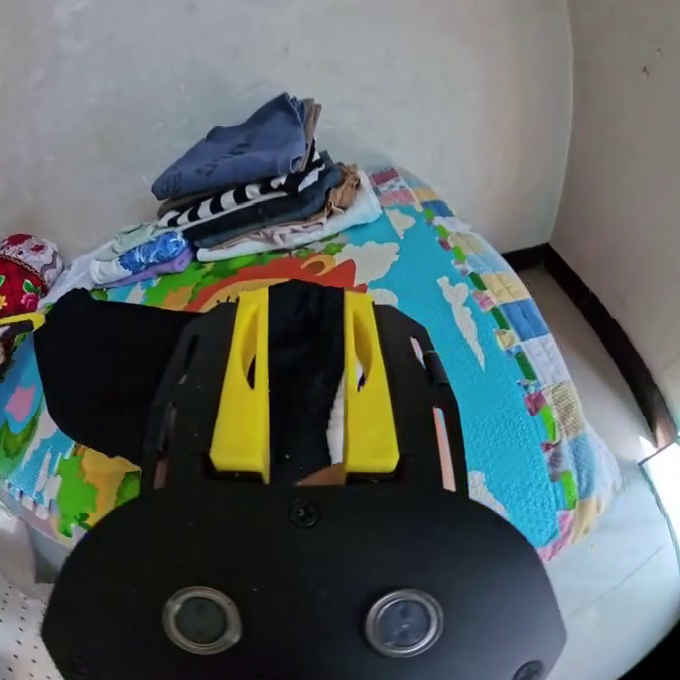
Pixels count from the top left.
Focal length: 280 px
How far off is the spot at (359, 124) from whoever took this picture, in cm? Approximately 90.5 cm
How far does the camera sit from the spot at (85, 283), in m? Approximately 0.875 m
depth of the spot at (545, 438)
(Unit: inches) Approximately 13.4 in
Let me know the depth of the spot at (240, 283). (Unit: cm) Approximately 69.5 cm
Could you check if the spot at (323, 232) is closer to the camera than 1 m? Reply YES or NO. YES
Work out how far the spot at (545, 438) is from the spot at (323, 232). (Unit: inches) Approximately 26.6 in
